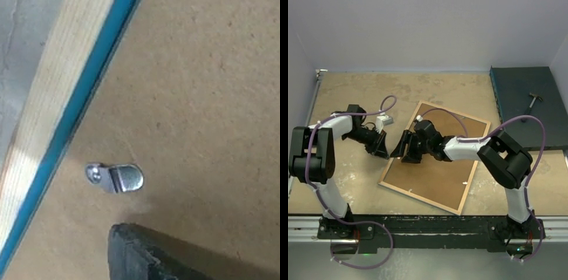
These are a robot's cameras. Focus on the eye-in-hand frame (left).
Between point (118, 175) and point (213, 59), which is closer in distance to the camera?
point (213, 59)

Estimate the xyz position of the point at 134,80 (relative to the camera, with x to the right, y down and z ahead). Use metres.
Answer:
(-0.002, -0.015, 0.133)

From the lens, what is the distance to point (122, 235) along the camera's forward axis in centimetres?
13.3

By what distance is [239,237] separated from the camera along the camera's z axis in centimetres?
12.7

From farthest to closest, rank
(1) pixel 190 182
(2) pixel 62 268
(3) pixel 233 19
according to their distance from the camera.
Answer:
(2) pixel 62 268, (1) pixel 190 182, (3) pixel 233 19

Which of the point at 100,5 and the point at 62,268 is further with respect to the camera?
the point at 62,268

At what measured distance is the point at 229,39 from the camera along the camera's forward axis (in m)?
0.11

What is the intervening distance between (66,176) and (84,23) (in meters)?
0.06

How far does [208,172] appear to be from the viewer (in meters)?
0.13

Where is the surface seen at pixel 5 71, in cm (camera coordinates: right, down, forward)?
(-5.0, -2.6, 18.6)

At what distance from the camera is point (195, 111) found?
0.12 metres

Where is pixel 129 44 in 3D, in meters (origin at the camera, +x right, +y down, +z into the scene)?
(-0.003, -0.023, 0.129)

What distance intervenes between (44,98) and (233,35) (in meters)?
0.06

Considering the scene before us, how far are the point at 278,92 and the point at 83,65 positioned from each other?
1.89 inches

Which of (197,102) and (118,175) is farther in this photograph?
(118,175)

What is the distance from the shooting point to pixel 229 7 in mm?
110

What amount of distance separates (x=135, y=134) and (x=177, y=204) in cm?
2.1

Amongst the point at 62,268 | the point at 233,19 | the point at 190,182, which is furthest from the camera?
the point at 62,268

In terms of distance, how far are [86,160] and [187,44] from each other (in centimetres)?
5.2

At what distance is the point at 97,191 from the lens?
0.517 ft

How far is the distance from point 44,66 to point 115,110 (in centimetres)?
2.4

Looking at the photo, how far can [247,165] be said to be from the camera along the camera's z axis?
12.0 cm

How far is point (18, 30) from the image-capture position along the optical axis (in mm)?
174
